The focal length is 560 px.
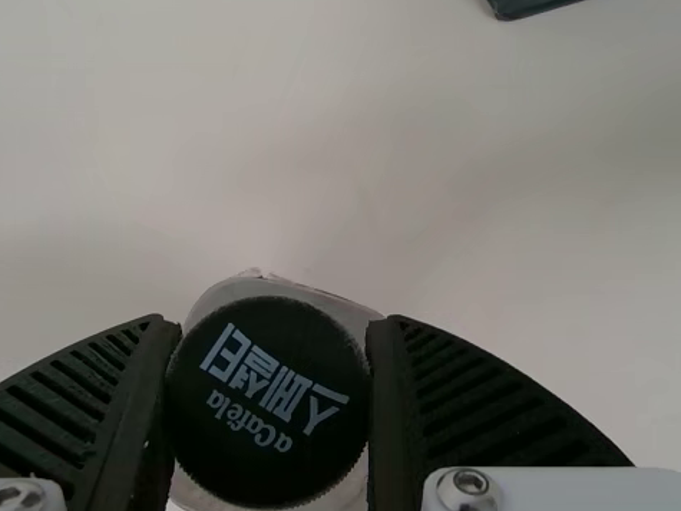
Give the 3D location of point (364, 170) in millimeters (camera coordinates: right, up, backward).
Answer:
(13, 48, -322)

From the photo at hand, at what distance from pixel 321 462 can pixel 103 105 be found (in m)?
0.285

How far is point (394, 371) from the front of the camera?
10.3 cm

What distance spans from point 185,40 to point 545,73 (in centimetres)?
22.1

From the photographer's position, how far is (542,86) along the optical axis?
35.2cm

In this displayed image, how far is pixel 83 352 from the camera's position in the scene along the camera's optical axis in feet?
0.339

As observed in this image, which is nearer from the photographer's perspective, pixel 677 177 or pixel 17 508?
pixel 17 508

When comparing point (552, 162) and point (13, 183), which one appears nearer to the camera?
point (13, 183)

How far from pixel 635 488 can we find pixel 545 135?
303 millimetres

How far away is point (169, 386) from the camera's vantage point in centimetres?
10.1

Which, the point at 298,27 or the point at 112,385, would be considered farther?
the point at 298,27

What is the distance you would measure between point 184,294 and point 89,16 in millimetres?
186

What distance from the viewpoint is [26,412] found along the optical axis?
8.5 cm

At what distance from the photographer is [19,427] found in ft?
0.274

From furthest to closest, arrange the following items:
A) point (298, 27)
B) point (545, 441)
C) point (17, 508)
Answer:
point (298, 27) > point (545, 441) > point (17, 508)

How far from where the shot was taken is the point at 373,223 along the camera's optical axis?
12.31 inches

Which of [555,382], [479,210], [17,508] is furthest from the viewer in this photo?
[479,210]

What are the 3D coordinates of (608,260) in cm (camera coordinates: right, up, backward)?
(15.0, -0.3, -31.9)

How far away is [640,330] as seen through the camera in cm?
30.8

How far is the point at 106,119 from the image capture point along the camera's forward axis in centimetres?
31.6

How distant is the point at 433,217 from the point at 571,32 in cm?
16.1

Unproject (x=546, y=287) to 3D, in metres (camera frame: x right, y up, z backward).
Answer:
(0.113, -0.018, -0.311)

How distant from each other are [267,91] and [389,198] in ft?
0.317
